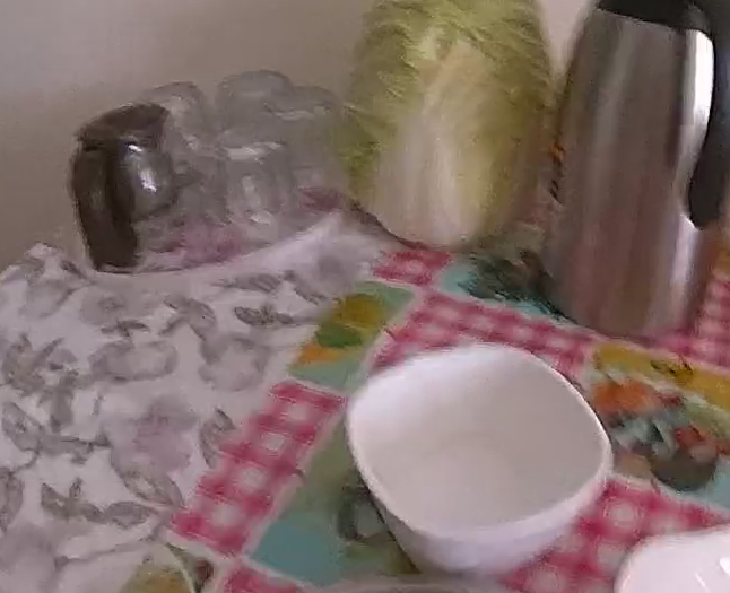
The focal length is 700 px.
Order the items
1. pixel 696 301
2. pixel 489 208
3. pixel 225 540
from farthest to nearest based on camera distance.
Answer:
pixel 489 208 → pixel 696 301 → pixel 225 540

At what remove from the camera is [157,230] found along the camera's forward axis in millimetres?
574

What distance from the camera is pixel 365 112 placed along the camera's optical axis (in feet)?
1.546

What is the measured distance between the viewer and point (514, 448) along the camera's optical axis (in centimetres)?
34.1

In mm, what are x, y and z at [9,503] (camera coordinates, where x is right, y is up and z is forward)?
(-213, -109, 360)

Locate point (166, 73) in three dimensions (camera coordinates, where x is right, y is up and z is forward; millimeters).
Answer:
(-219, 259, 733)

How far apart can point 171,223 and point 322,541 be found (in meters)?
0.350

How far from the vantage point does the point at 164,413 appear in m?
0.403

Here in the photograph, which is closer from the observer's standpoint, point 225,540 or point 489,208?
point 225,540

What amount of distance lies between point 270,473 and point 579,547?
16.7 centimetres

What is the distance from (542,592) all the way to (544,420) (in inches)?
3.27

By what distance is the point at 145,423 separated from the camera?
1.307 feet

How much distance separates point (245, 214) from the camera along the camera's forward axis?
0.536m

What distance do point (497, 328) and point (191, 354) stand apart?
20.3 cm

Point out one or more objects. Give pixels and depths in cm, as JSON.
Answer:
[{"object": "white bowl", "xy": [479, 455], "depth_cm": 35.5}]

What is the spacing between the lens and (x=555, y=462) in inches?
12.39

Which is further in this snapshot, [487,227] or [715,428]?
[487,227]

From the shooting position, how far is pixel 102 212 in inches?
19.83
